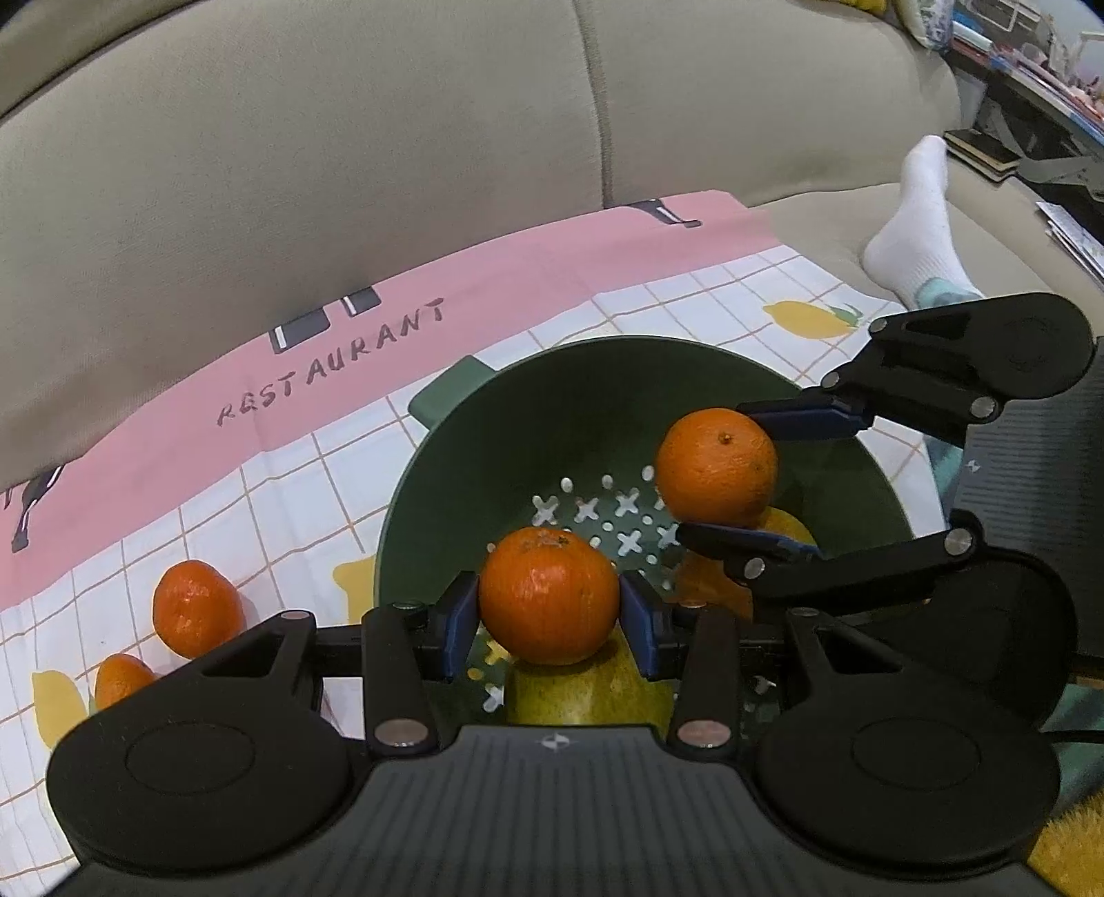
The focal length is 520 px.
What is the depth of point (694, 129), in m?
0.422
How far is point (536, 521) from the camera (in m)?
0.244
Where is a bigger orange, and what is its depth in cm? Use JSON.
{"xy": [715, 462], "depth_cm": 17.3}
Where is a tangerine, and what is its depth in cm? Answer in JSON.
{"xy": [197, 605], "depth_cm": 17.6}
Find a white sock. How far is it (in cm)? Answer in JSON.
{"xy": [910, 250], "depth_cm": 36.9}
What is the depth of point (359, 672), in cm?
9.2
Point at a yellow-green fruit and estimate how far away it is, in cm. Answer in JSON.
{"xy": [604, 689], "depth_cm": 15.0}
